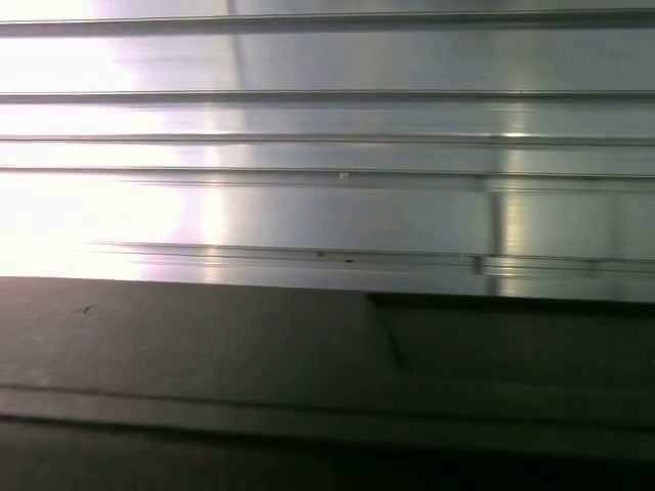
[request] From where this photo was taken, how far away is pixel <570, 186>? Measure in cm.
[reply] 20.6 centimetres
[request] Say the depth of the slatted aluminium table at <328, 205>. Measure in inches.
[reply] 8.5 inches
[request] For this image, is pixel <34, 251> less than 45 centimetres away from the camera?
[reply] yep
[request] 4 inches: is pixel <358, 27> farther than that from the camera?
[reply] yep
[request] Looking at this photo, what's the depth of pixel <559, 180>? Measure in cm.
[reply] 20.6 centimetres
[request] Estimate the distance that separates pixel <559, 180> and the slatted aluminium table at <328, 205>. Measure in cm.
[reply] 11.9 centimetres
